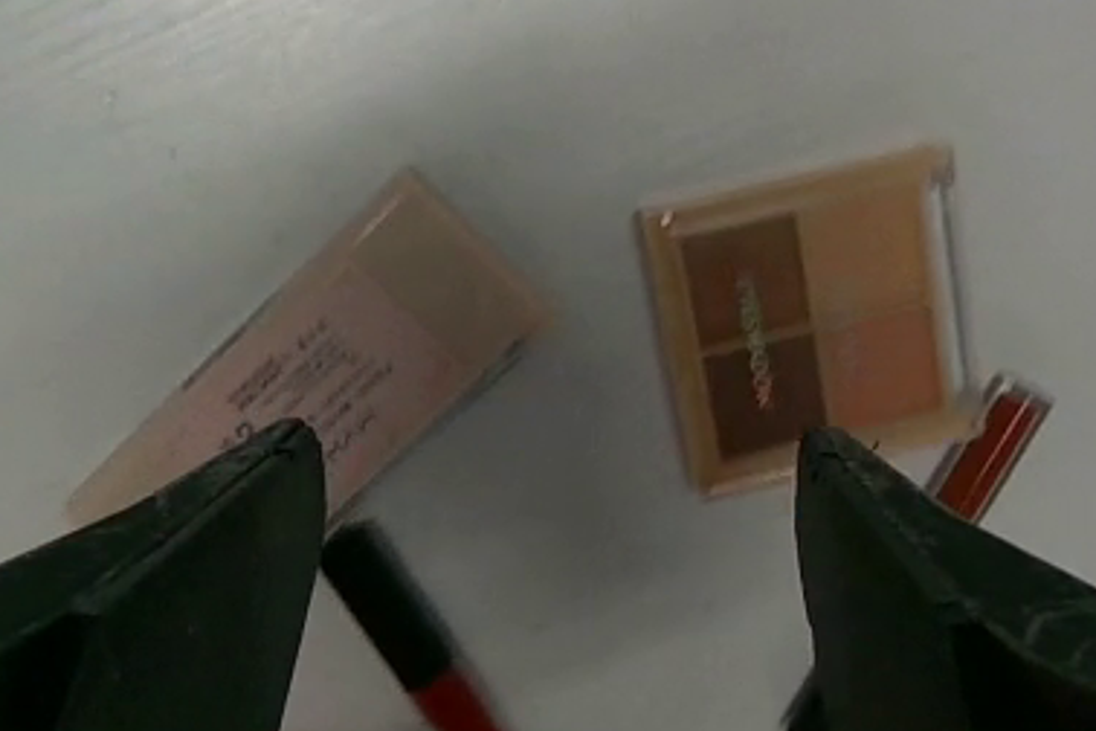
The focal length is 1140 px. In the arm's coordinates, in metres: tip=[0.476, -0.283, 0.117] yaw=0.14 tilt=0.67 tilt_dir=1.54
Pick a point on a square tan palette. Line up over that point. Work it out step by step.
Square tan palette: pixel (807, 294)
Where the gripper would land: (514, 298)
Gap right in the image ≈ 0.064 m
Gap up in the image ≈ -0.001 m
Image right, in the arm's axes = (cos(yaw), sin(yaw)) = (cos(0.14), sin(0.14)) = (0.990, 0.140)
Image up, in the arm's axes = (-sin(yaw), cos(yaw)) = (-0.140, 0.990)
Move = gap right × image right + gap up × image up = 0.064 × (0.990, 0.140) + (-0.001) × (-0.140, 0.990) = (0.064, 0.008) m
Goal = tip + move = (0.476, -0.283) + (0.064, 0.008) = (0.540, -0.275) m
Length of the move = √(0.064² + 0.008²) = 0.064 m
Lined up before the move (within 0.02 m)? 0.064 ≥ 0.02, so no
